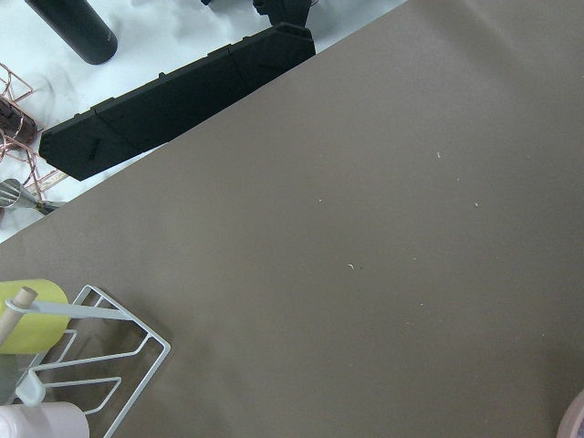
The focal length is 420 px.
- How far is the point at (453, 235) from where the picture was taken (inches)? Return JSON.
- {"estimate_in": 18.4}
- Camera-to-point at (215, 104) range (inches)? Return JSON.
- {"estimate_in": 23.5}
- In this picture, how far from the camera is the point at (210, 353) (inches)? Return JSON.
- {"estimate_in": 18.7}
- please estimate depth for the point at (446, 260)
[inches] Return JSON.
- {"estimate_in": 18.1}
